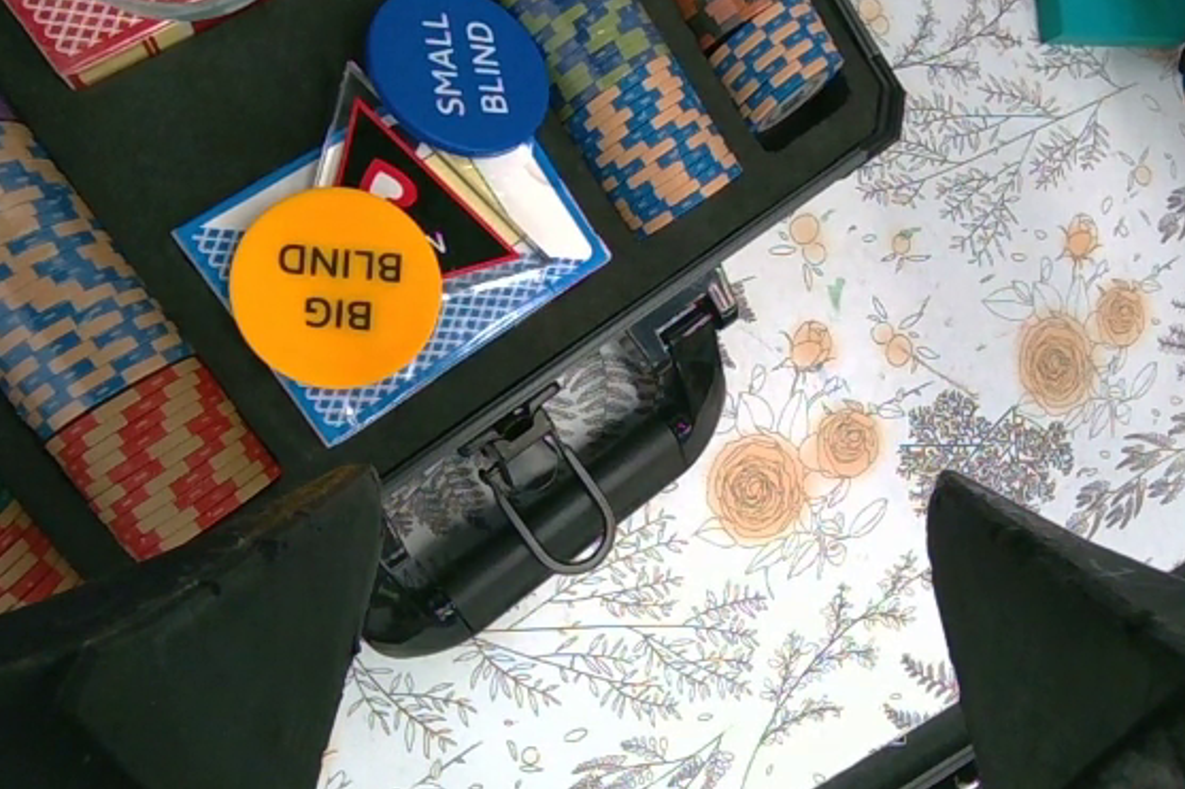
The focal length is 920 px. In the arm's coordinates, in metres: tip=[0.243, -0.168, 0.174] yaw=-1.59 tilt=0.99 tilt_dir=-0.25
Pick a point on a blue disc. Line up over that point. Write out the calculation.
Blue disc: at (458, 71)
Where the gripper would land: (504, 466)
Gap right in the picture ≈ -0.020 m
Gap up in the picture ≈ 0.103 m
Picture right, in the arm's axes = (cos(yaw), sin(yaw)) = (cos(-1.59), sin(-1.59)) = (-0.019, -1.000)
Picture up, in the arm's axes = (-sin(yaw), cos(yaw)) = (1.000, -0.019)
Move = gap right × picture right + gap up × picture up = -0.020 × (-0.019, -1.000) + 0.103 × (1.000, -0.019) = (0.103, 0.018) m
Target = tip + move = (0.243, -0.168) + (0.103, 0.018) = (0.346, -0.150) m
Distance to move = √(0.103² + 0.018²) = 0.105 m
Lined up to begin with (within 0.02 m)? 0.105 ≥ 0.02, so no
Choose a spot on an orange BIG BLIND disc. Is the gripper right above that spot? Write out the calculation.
Orange BIG BLIND disc: at (332, 269)
Where the gripper would land: (504, 466)
Gap right in the picture ≈ -0.049 m
Gap up in the picture ≈ 0.048 m
Picture right, in the arm's axes = (cos(yaw), sin(yaw)) = (cos(-1.59), sin(-1.59)) = (-0.019, -1.000)
Picture up, in the arm's axes = (-sin(yaw), cos(yaw)) = (1.000, -0.019)
Move = gap right × picture right + gap up × picture up = -0.049 × (-0.019, -1.000) + 0.048 × (1.000, -0.019) = (0.049, 0.048) m
Target = tip + move = (0.243, -0.168) + (0.049, 0.048) = (0.292, -0.120) m
Distance to move = √(0.049² + 0.048²) = 0.069 m
Lined up (within 0.02 m)? 0.069 ≥ 0.02, so no
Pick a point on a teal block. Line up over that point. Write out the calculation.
Teal block: at (1096, 11)
Where the gripper would land: (504, 466)
Gap right in the picture ≈ 0.248 m
Gap up in the picture ≈ 0.190 m
Picture right, in the arm's axes = (cos(yaw), sin(yaw)) = (cos(-1.59), sin(-1.59)) = (-0.019, -1.000)
Picture up, in the arm's axes = (-sin(yaw), cos(yaw)) = (1.000, -0.019)
Move = gap right × picture right + gap up × picture up = 0.248 × (-0.019, -1.000) + 0.190 × (1.000, -0.019) = (0.185, -0.252) m
Target = tip + move = (0.243, -0.168) + (0.185, -0.252) = (0.428, -0.420) m
Distance to move = √(0.185² + (-0.252)²) = 0.313 m
Lined up to begin with (within 0.02 m)? 0.313 ≥ 0.02, so no
